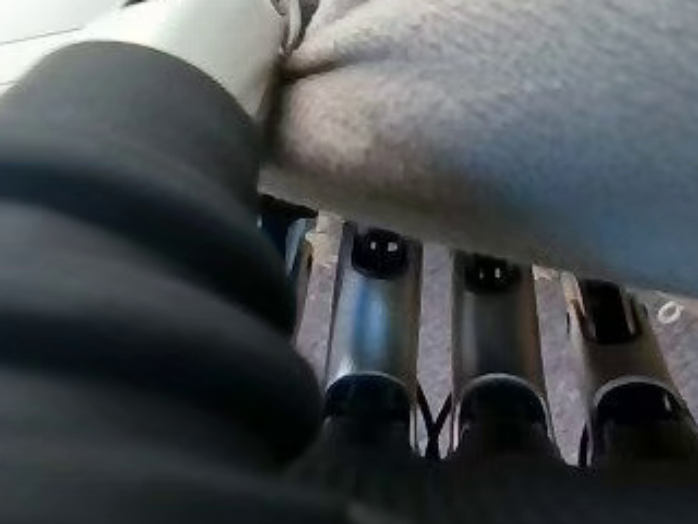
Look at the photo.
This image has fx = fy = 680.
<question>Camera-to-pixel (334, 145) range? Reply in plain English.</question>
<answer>From the lens, pixel (334, 145) is about 8.3 centimetres away.</answer>
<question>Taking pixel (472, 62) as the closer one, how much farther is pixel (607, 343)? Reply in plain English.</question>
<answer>Seen from the camera, pixel (607, 343) lies further off than pixel (472, 62) by about 2.7 centimetres.</answer>
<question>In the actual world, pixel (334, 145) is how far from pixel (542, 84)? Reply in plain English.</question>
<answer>Going straight from pixel (334, 145) to pixel (542, 84) covers 2.7 centimetres.</answer>
